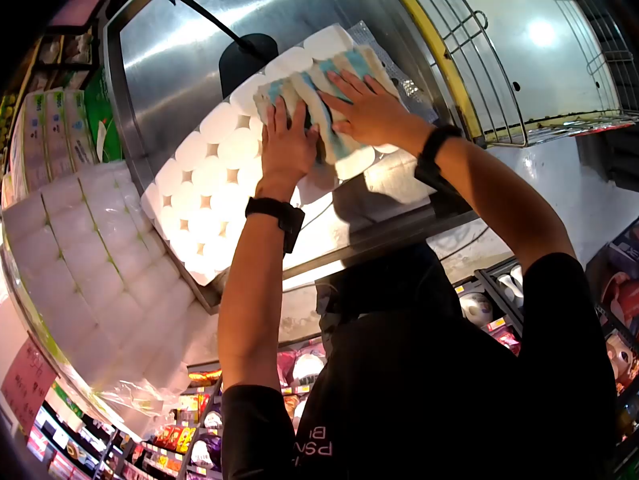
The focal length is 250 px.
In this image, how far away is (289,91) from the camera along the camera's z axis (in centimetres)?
37.3

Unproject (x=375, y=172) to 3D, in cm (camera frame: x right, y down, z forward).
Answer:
(12.5, -15.4, 53.6)

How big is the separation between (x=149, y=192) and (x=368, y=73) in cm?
53.1

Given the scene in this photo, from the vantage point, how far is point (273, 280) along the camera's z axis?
28.6 cm

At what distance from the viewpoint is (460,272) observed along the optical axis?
1322 mm

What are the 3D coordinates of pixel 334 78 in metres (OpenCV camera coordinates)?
(0.019, -0.275, 0.351)

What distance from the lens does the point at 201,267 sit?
53.6cm

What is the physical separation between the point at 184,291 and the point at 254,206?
0.466 metres

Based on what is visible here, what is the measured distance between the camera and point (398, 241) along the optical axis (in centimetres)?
54.8

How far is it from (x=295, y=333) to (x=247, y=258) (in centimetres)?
144.1

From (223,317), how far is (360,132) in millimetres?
313

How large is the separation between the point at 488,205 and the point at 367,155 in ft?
0.790

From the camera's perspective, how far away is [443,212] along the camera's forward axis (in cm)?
53.0

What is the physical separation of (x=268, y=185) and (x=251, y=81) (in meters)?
0.236

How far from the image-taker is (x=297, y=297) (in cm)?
155.0

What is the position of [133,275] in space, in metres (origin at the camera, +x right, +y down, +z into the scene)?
(-0.466, 0.076, 0.478)

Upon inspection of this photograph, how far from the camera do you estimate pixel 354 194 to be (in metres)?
0.571

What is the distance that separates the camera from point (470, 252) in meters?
1.257
